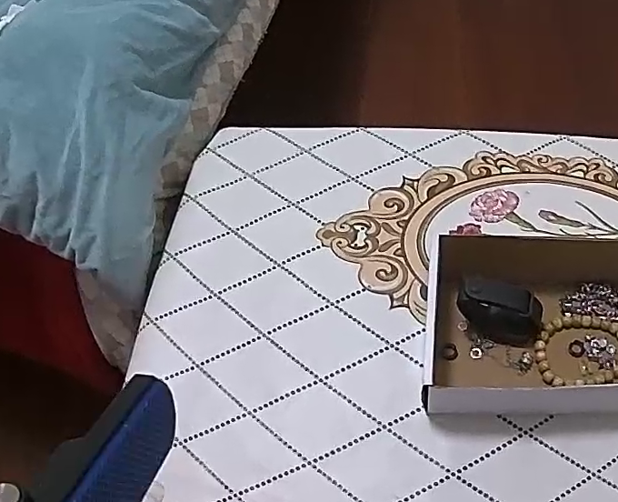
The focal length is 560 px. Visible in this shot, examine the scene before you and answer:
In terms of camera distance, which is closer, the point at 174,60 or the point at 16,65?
the point at 16,65

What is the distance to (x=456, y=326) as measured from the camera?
0.436m

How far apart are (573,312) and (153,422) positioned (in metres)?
0.397

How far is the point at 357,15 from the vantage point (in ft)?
4.736

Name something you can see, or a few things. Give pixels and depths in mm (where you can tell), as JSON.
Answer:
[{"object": "patterned table", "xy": [306, 445], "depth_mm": 408}, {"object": "blue duvet", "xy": [34, 35], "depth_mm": 482}, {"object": "silver chain bracelet", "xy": [593, 299]}, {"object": "black case", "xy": [494, 306], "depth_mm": 388}, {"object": "open white cardboard box", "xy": [531, 399], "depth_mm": 347}, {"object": "wooden bead bracelet", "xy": [583, 349]}]

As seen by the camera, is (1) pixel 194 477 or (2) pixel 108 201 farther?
(2) pixel 108 201

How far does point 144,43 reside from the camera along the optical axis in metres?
0.523

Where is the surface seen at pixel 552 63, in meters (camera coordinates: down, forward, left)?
(-0.466, 1.232, -0.593)

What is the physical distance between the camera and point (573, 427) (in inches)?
14.72

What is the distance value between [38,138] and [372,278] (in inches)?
12.74

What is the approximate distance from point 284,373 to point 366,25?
1208 millimetres

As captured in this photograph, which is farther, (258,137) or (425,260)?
(258,137)

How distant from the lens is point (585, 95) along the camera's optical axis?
1159mm

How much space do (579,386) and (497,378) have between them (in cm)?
8.7

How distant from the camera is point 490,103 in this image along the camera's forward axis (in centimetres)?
118.7

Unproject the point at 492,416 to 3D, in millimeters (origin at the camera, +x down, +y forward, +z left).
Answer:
(127, 393, -134)

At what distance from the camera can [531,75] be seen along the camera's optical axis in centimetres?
121.8

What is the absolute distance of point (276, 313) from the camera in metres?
0.474
